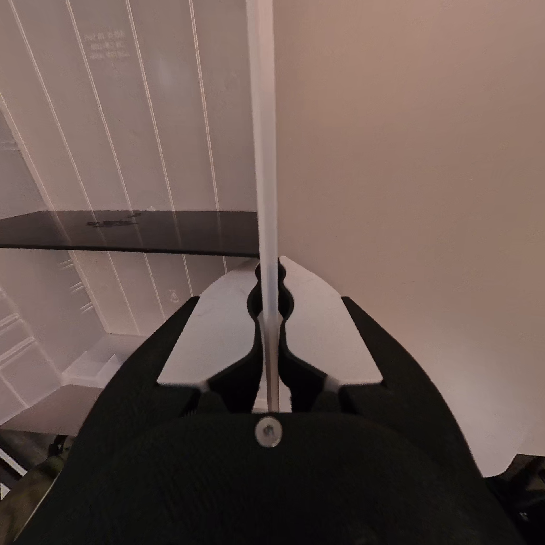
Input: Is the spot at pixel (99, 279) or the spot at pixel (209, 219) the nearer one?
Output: spot at pixel (209, 219)
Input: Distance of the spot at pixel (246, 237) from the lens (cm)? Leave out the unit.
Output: 12.5
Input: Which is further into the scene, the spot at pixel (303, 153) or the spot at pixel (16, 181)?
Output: spot at pixel (16, 181)
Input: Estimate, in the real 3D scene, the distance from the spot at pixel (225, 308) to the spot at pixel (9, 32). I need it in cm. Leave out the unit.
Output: 21.0
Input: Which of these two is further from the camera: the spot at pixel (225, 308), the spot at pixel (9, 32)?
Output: spot at pixel (9, 32)
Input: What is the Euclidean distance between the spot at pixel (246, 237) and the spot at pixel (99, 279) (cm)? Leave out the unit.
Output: 17.3
